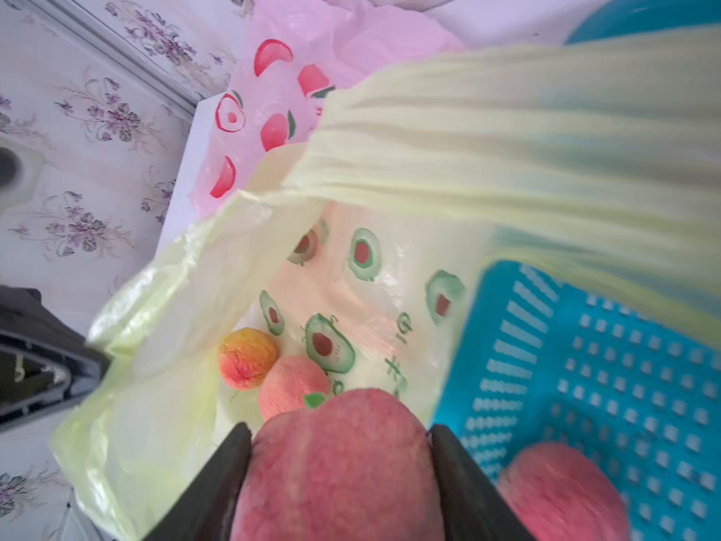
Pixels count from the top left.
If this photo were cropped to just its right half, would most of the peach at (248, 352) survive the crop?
no
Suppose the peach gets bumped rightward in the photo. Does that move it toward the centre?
yes
